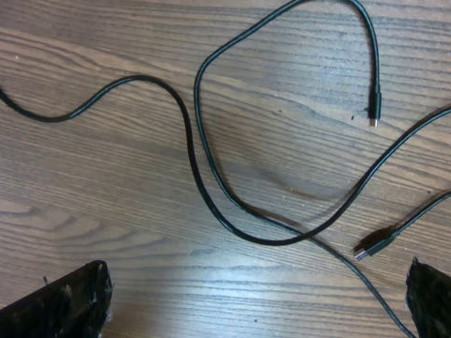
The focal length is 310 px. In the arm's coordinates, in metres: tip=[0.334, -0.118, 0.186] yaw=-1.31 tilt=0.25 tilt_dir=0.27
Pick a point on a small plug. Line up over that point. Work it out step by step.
Small plug: at (377, 240)
Where the gripper would land: (262, 164)
Offset right in the image ≈ 0.111 m
Offset up in the image ≈ -0.072 m
Image right, in the arm's axes = (cos(yaw), sin(yaw)) = (cos(-1.31), sin(-1.31)) = (0.258, -0.966)
Image up, in the arm's axes = (-sin(yaw), cos(yaw)) = (0.966, 0.258)
Move = offset right × image right + offset up × image up = 0.111 × (0.258, -0.966) + (-0.072) × (0.966, 0.258) = (-0.041, -0.126) m
Target = tip + move = (0.334, -0.118) + (-0.041, -0.126) = (0.293, -0.244) m
Distance to move = √((-0.041)² + (-0.126)²) = 0.133 m
Already lined up (within 0.02 m)? 0.133 ≥ 0.02, so no
